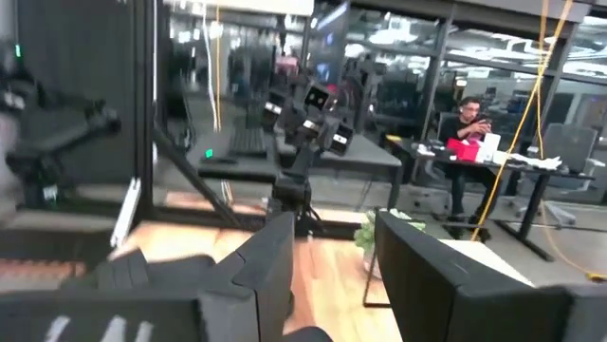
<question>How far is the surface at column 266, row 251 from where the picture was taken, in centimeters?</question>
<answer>7 cm.</answer>
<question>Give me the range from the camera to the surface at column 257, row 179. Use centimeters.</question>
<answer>107 cm.</answer>
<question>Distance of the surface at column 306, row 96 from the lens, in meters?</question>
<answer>0.60 m.</answer>
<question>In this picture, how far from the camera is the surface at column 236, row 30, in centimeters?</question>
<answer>339 cm.</answer>
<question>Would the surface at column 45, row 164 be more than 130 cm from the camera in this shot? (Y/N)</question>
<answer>N.</answer>
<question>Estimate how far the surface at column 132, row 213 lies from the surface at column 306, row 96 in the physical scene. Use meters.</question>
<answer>0.47 m.</answer>
